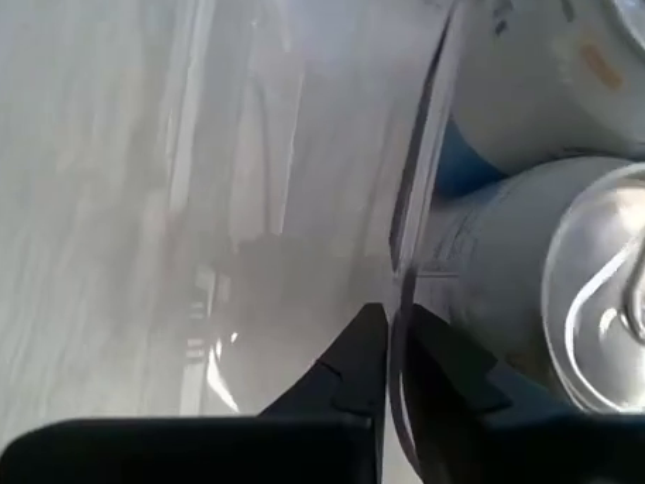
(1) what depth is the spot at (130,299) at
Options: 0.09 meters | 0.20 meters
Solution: 0.20 meters
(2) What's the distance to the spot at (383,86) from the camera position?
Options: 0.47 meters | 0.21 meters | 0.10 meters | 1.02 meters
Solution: 0.21 meters
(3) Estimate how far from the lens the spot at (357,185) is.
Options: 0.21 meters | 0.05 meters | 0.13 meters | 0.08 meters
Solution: 0.21 meters
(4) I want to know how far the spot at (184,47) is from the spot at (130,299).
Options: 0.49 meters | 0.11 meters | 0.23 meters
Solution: 0.11 meters
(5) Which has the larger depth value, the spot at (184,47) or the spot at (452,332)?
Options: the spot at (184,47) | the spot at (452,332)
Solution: the spot at (184,47)
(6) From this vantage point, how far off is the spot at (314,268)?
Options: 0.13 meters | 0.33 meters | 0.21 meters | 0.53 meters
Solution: 0.21 meters
